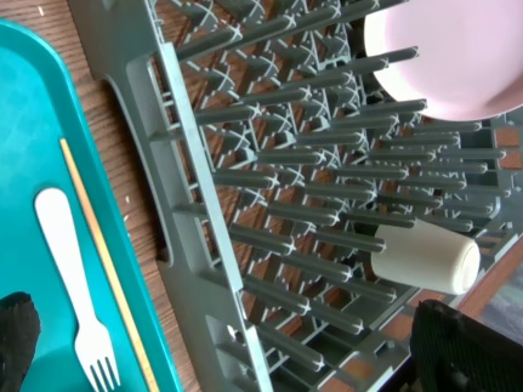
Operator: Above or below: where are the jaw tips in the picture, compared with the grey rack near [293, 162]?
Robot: below
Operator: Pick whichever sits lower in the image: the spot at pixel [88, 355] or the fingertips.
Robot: the spot at pixel [88, 355]
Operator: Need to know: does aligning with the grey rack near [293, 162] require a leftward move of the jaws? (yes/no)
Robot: no
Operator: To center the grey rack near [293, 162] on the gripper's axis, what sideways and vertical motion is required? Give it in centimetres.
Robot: right: 5.9 cm, then down: 6.7 cm
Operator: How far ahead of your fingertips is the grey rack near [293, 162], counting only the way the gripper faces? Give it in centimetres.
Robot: 24.0 cm
